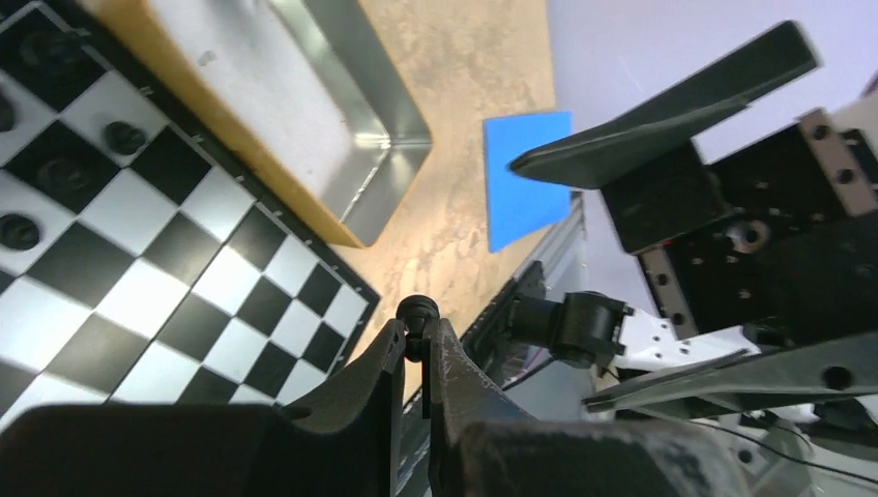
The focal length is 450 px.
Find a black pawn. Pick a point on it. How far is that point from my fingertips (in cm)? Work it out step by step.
Where the fingertips would meet: at (422, 328), depth ≈ 14.8 cm
Black pawn: at (20, 230), depth ≈ 18.3 cm
Ahead = object depth - fingertip depth = 18.3 - 14.8 = 3.5 cm
Right of the fingertips ≈ -16.9 cm
Down from the fingertips ≈ -3.4 cm
Total distance = sqrt(ahead^2 + right^2 + down^2) = sqrt(3.5^2 + (-16.9)^2 + (-3.4)^2) = 17.6 cm
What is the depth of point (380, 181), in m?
0.361
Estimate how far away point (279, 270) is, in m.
0.292
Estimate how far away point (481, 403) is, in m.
0.080
